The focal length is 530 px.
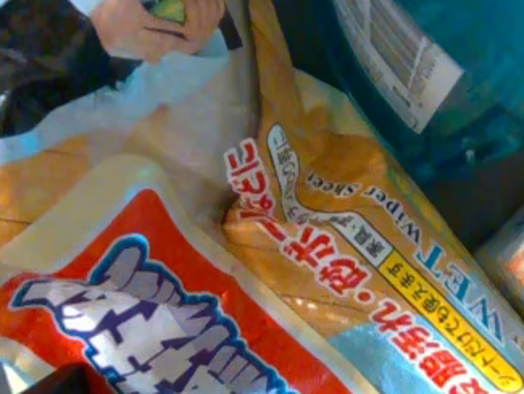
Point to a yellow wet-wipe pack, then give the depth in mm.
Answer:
(364, 330), 95 mm

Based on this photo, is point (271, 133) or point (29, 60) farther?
point (271, 133)

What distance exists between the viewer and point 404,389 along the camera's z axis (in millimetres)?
94

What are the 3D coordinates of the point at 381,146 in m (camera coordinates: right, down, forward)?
(0.024, -0.010, 0.102)

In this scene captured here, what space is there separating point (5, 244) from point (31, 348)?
20mm

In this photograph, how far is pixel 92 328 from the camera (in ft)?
0.280

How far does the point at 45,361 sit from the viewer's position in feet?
0.287

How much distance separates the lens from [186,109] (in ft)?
0.268

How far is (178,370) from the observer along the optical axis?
89 millimetres

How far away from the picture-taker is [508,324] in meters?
0.097

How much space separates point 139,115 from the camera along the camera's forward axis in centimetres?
7.9

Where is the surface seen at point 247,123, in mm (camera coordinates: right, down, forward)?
(-2, -12, 88)

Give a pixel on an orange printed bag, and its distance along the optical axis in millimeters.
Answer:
(13,55), 70 millimeters

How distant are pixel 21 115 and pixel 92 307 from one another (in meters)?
0.031

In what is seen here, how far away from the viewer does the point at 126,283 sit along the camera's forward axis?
0.276ft
